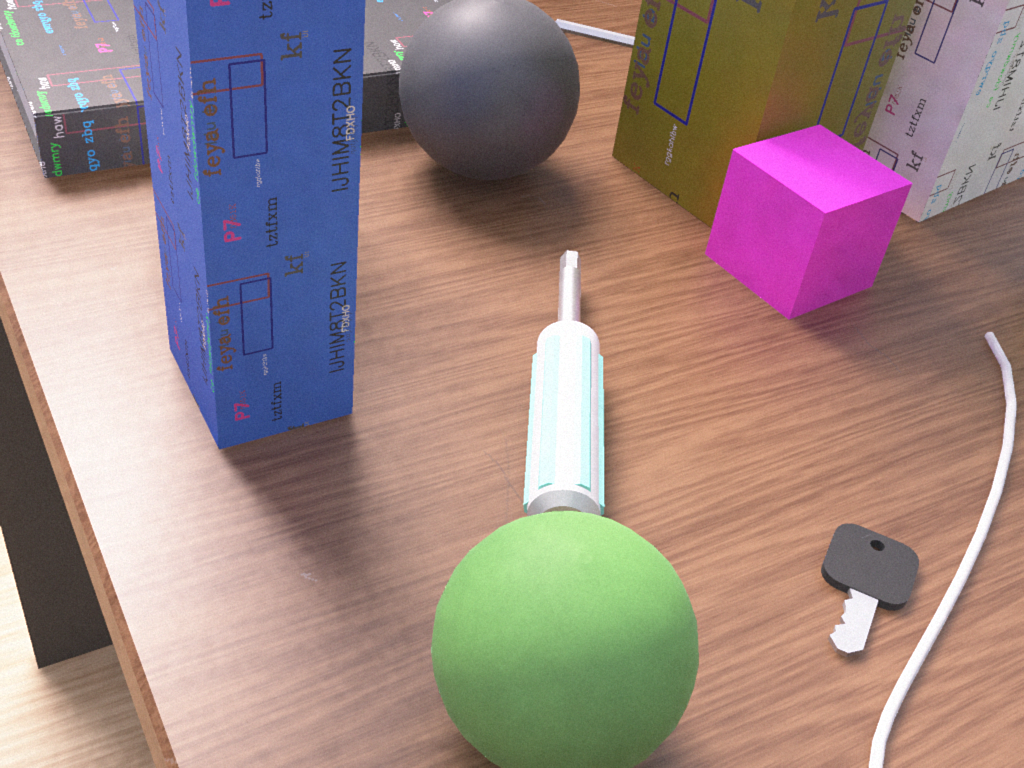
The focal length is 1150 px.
The screwdriver at column 566, row 409 — depth?
[A] 316 mm [B] 684 mm
[A]
From the camera's point of view, is the ball at column 489, row 87 or the key at column 866, row 581 farther away?
[A] the key [B] the ball
[B]
From this vantage point, how far off is the block at column 805, row 219?
[A] 373 mm [B] 241 mm
[A]
The surface at column 416, row 439: less than 660 mm from camera?
[A] Yes [B] No
[A]
If you measured straight from the block at column 805, row 219 to the ball at column 489, row 87 with a ruler, what would you get?
[A] 115 mm [B] 55 mm [C] 496 mm [D] 239 mm
[A]
Report the depth value at the surface at column 536, row 439.
[A] 194 mm [B] 313 mm [C] 120 mm
[B]
What is the depth value of the surface at column 19, row 65?
[A] 886 mm [B] 4058 mm [C] 414 mm [D] 1896 mm
[C]
Which is the more faraway one, the surface at column 818, row 30 or the surface at column 169, row 303?
[A] the surface at column 818, row 30 [B] the surface at column 169, row 303
[A]
